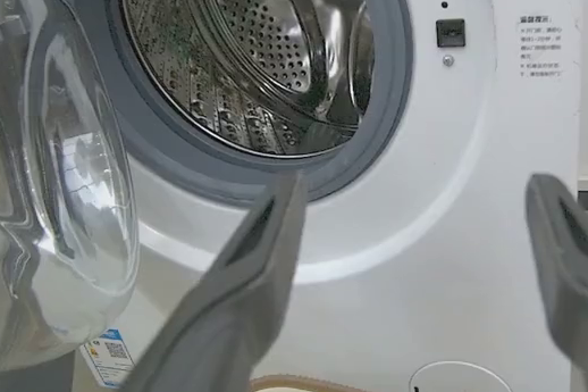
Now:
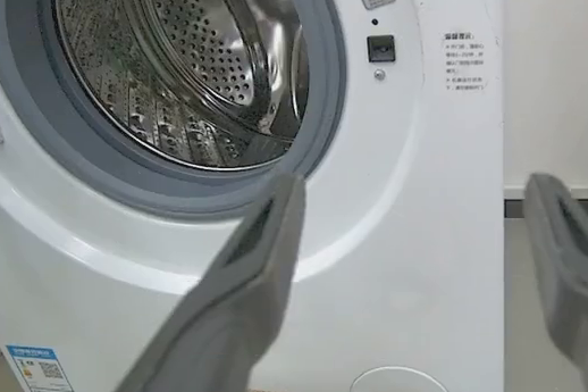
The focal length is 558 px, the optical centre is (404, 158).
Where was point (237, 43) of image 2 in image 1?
[295, 30]
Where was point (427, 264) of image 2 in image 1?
[493, 257]
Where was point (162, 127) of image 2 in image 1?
[222, 114]
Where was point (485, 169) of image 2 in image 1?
[559, 159]
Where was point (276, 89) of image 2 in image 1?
[333, 75]
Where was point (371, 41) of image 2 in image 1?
[440, 25]
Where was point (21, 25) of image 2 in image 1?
[89, 11]
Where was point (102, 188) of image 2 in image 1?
[167, 173]
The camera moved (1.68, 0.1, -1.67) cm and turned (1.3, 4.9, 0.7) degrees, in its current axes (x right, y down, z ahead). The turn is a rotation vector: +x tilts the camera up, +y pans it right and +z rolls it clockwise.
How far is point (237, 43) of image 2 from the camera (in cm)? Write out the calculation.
Same point in image 1: (295, 30)
Lens distortion: small
With the camera's turn undone = (295, 30) rotated by (-1.3, -4.9, -0.7) degrees = (244, 42)
Parallax in x = 244 − 237 = 7 px, too small to triangulate
Depth ≈ 88.0 cm
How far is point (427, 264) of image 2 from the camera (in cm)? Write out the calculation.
Same point in image 1: (493, 257)
Lens distortion: small
With the camera's turn undone = (493, 257) rotated by (-1.3, -4.9, -0.7) degrees = (446, 268)
Parallax in x = 446 − 427 = 19 px
Pixels from centre = 446 − 404 = 42 px
Depth = (focal length × move right − pixels from centre × move ahead) ÷ parallax = (558 × 1.68 − 42 × (-1.67)) ÷ 19 = (937.44 − (-70.14)) ÷ 19 = 1007.58 ÷ 19 = 53.0 cm
